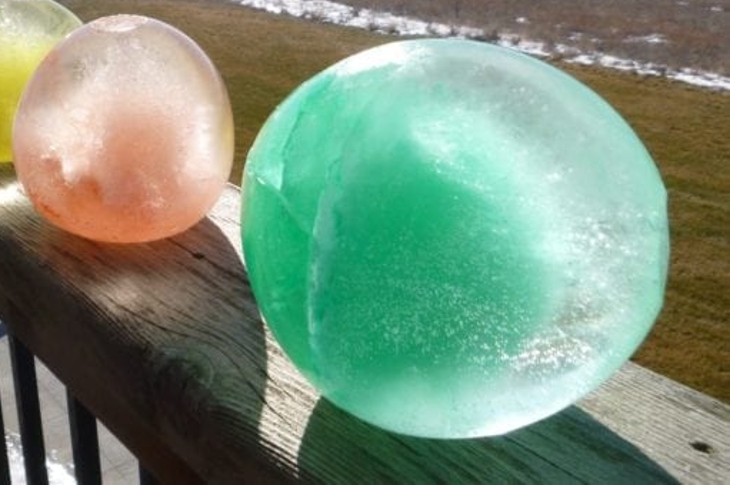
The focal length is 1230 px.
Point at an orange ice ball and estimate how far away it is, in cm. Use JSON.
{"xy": [123, 131], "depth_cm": 72.0}
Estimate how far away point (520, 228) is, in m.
0.573
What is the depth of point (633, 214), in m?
0.587
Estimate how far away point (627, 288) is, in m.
0.588
